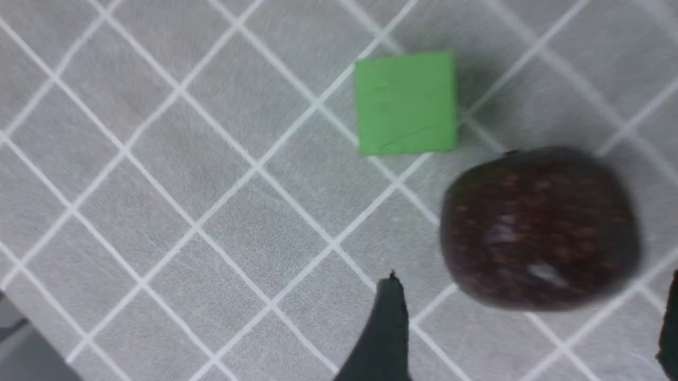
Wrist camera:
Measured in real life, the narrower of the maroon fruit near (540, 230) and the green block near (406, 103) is the green block.
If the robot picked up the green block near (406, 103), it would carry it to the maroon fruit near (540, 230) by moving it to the right in the frame.
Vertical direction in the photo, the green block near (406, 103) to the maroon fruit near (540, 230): down.
